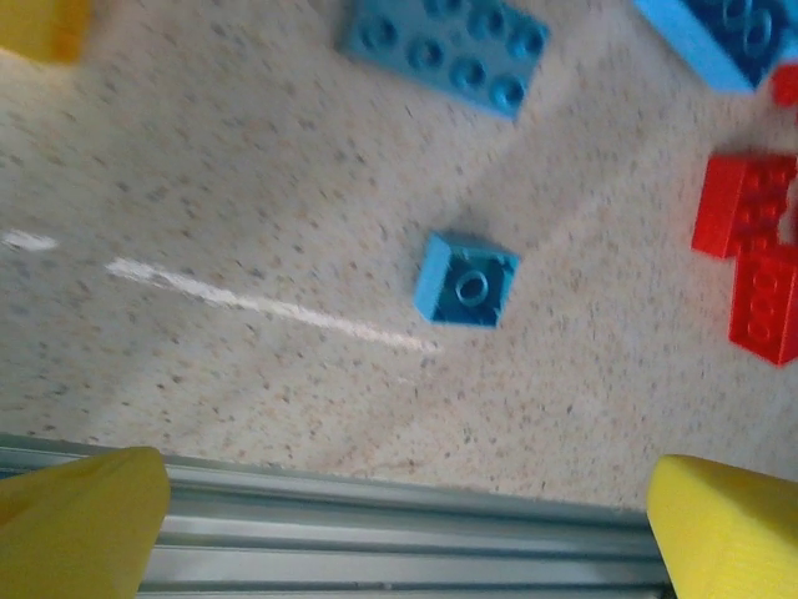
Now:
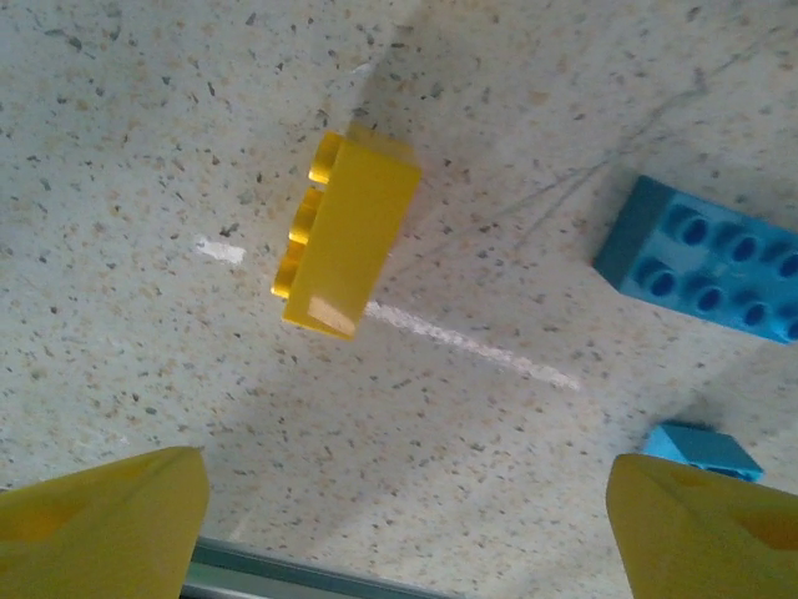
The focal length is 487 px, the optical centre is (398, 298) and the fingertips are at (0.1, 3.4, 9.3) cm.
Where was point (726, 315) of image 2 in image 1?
[452, 76]
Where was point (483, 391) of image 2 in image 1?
[249, 201]
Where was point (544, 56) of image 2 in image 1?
out of view
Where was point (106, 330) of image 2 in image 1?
out of view
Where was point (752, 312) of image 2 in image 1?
[473, 72]
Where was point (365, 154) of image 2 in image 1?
out of view
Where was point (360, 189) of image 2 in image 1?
out of view
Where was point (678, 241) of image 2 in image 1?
out of view
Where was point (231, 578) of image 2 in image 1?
out of view
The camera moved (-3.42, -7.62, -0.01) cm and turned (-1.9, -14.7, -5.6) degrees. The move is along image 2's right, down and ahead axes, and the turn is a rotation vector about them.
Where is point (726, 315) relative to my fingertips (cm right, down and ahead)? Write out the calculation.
In image 1: (452, 76)
Lens distortion: small
With the camera's turn undone = (452, 76) rotated by (1.9, 14.7, 5.6) degrees = (612, 53)
Parallax in y = 53 - 315 = -262 px
Pixels from centre = 53 - 298 = -245 px
Depth = (focal length * move down - pixels from centre * move ahead) / parallax = (487 * (-7.62) - (-245) * (-0.01)) / (-262) = (-3710.94 - 2.45) / (-262) = -3713.39 / (-262) = 14.2 cm
Right of the camera = (x - centre x) * depth / focal length = (726 - 398) * 14.2 / 487 = 9.6 cm
Down from the camera = (y - centre y) * depth / focal length = (315 - 298) * 14.2 / 487 = 0.5 cm
Offset = (right, down, depth) - fingertips = (9.6, 0.5, 14.2) - (0.1, 3.4, 9.3) = (9.5, -2.9, 4.9) cm
Is that point where the fingertips would close? no
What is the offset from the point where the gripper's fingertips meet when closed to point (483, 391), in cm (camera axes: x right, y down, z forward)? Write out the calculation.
In image 1: (249, 201)
Lens distortion: small
With the camera's turn undone = (249, 201) rotated by (1.9, 14.7, 5.6) degrees = (388, 181)
Parallax in y = 181 - 391 = -210 px
Pixels from centre = 181 - 298 = -117 px
Depth = (focal length * move down - pixels from centre * move ahead) / parallax = (487 * (-7.62) - (-117) * (-0.01)) / (-210) = (-3710.94 - 1.17) / (-210) = -3712.11 / (-210) = 17.7 cm
Right of the camera = (x - centre x) * depth / focal length = (483 - 398) * 17.7 / 487 = 3.1 cm
Down from the camera = (y - centre y) * depth / focal length = (391 - 298) * 17.7 / 487 = 3.4 cm
Offset = (right, down, depth) - fingertips = (3.1, 3.4, 17.7) - (0.1, 3.4, 9.3) = (3.0, 0.0, 8.4) cm
Is that point where the fingertips would close? no
